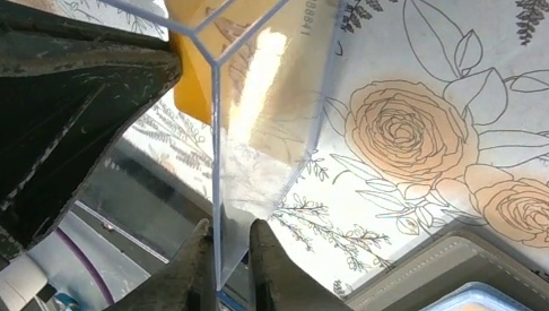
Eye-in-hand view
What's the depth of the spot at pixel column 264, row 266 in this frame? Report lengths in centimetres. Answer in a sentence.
The range from the camera to the spot at pixel column 264, row 266 is 10.1 centimetres.

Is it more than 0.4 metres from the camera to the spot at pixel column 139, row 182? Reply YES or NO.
NO.

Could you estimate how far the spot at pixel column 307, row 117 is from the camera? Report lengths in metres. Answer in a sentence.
The distance between the lens and the spot at pixel column 307, row 117 is 0.165 metres.

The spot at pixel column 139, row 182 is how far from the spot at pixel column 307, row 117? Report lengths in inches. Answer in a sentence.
The distance from the spot at pixel column 307, row 117 to the spot at pixel column 139, row 182 is 6.0 inches.

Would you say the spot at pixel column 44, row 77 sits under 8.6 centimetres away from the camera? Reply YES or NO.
NO.

